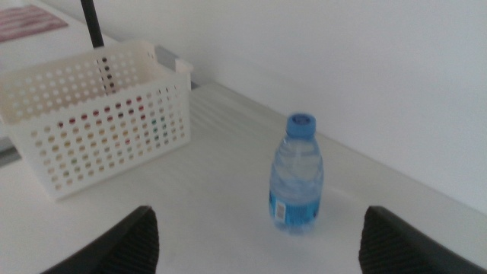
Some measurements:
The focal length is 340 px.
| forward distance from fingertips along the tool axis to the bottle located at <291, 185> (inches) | 9.7 |
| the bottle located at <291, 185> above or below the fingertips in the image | above |
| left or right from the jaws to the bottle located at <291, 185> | right |
